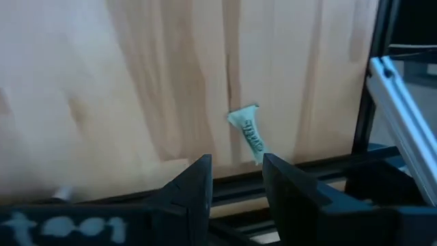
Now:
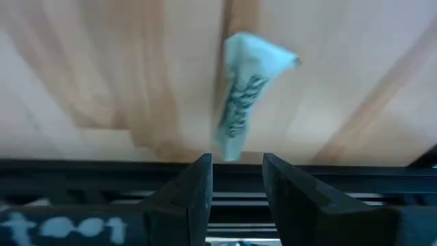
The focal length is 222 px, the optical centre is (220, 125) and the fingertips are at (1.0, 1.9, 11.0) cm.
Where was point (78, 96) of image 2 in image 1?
[165, 139]
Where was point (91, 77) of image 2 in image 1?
[173, 127]
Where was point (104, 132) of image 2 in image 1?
[174, 161]
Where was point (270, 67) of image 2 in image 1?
[247, 115]
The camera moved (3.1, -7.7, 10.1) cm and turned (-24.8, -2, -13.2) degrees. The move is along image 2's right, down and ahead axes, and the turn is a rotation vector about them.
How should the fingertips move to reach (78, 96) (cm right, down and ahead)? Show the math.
Same point in image 1: (165, 139)
Lens distortion: small
With the camera's turn undone = (165, 139) rotated by (24.8, 2, 13.2) degrees = (179, 27)
Disparity in x = 179 − 78 = 101 px
Pixels from centre = 179 − 220 = -41 px
Depth = (focal length × move right − pixels from centre × move ahead) ÷ disparity = (222 × 3.1 − (-41) × 10.1) ÷ 101 = (688.2 − (-414.1)) ÷ 101 = 1102.3 ÷ 101 = 10.9 cm
Right of the camera = (x − centre x) × depth ÷ focal length = (78 − 220) × 10.9 ÷ 222 = -7.0 cm
Down from the camera = (y − centre y) × depth ÷ focal length = (96 − 125) × 10.9 ÷ 222 = -1.4 cm
Offset = (right, down, depth) − fingertips = (-7.0, -1.4, 10.9) − (1.0, 1.9, 11.0) = (-8.0, -3.3, -0.1) cm
Would closing now pinch that exact spot? no
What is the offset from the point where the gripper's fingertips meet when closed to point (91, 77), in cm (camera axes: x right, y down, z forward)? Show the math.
Same point in image 1: (173, 127)
Lens distortion: small
With the camera's turn undone = (173, 127) rotated by (24.8, 2, 13.2) degrees = (189, 14)
Disparity in x = 189 − 91 = 98 px
Pixels from centre = 189 − 220 = -31 px
Depth = (focal length × move right − pixels from centre × move ahead) ÷ disparity = (222 × 3.1 − (-31) × 10.1) ÷ 98 = (688.2 − (-313.1)) ÷ 98 = 1001.3 ÷ 98 = 10.2 cm
Right of the camera = (x − centre x) × depth ÷ focal length = (91 − 220) × 10.2 ÷ 222 = -5.9 cm
Down from the camera = (y − centre y) × depth ÷ focal length = (77 − 125) × 10.2 ÷ 222 = -2.2 cm
Offset = (right, down, depth) − fingertips = (-5.9, -2.2, 10.2) − (1.0, 1.9, 11.0) = (-6.9, -4.1, -0.8) cm
Would closing now pinch that exact spot? no
